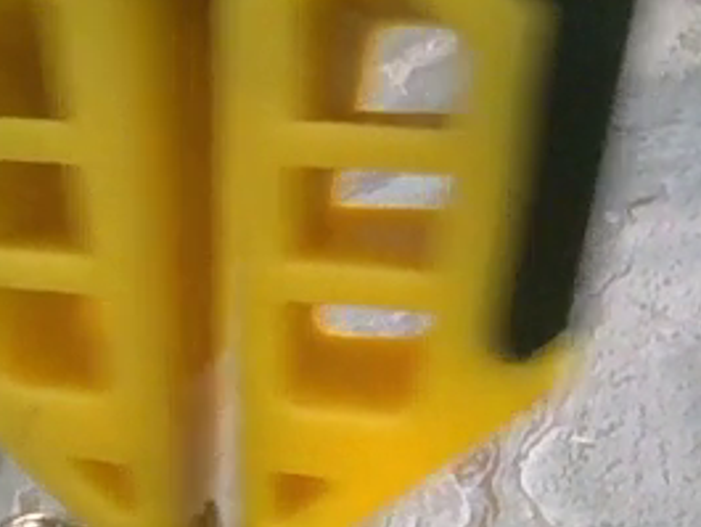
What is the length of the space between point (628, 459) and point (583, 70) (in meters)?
0.233

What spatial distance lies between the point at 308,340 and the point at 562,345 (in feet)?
0.064

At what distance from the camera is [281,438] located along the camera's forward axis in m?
0.082

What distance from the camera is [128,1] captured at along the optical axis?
2.66 inches

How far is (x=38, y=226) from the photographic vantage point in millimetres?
82

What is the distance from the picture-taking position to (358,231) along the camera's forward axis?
0.078 m

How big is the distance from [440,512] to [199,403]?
0.192 meters

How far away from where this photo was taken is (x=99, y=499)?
0.284ft

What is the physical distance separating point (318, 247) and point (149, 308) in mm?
14

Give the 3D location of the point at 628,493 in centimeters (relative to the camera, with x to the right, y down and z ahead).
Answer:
(7.0, 5.9, 27.5)

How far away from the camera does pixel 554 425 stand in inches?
11.43

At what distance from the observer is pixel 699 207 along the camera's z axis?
1.163ft

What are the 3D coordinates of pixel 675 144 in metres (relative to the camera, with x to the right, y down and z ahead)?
(0.110, -0.040, 0.379)

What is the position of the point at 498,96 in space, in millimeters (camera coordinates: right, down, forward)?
(9, -10, 68)

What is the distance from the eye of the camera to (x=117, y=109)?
7.1cm

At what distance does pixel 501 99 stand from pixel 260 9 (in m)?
0.016

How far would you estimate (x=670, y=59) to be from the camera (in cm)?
41.6
